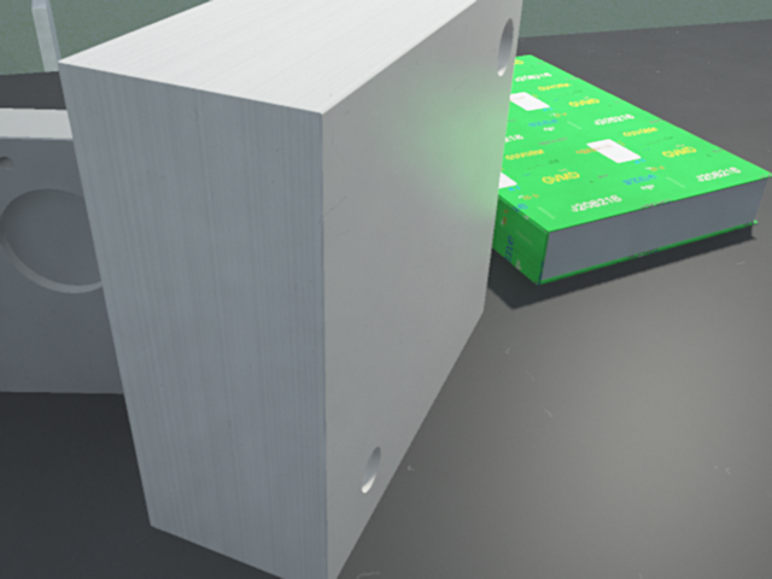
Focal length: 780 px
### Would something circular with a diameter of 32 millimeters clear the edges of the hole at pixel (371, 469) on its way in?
nope

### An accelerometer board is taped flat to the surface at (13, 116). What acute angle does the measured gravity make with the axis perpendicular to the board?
about 0 deg

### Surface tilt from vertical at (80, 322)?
about 0 deg

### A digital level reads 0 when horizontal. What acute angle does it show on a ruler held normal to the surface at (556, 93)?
about 90 deg

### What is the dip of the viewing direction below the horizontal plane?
about 34 deg

